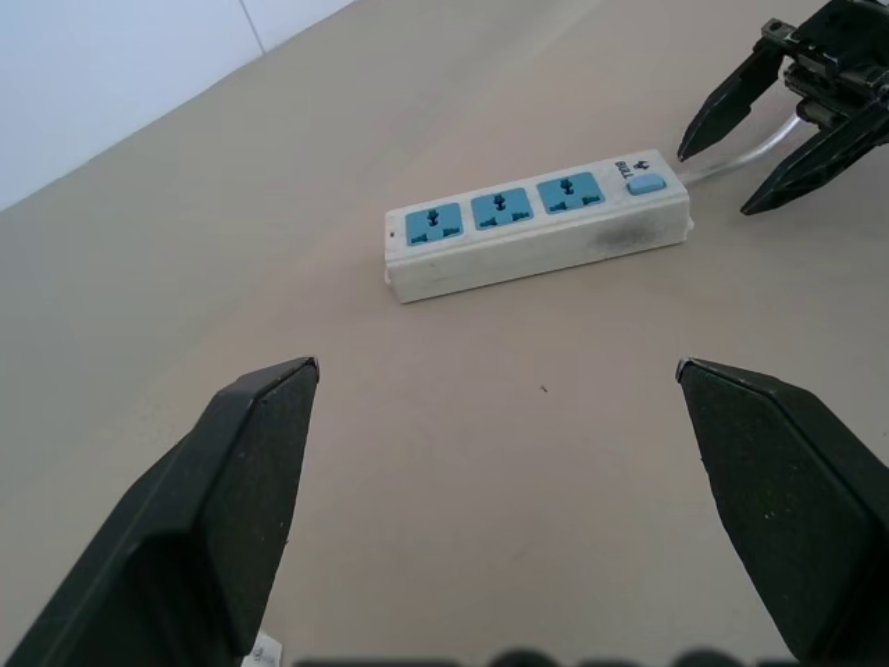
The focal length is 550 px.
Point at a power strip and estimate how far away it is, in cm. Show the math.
Location: (597, 211)
Edge pixels: (385, 259), (686, 192)
Apparent span = sqrt((686 - 385)**2 + (259 - 192)**2) = 308 px
Real span ~ 16.8 cm
Depth = focal length * real span / apparent span = 550 * 16.8 / 308 = 30.0 cm
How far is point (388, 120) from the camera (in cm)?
49.6
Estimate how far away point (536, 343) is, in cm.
28.9
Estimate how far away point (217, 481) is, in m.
0.062
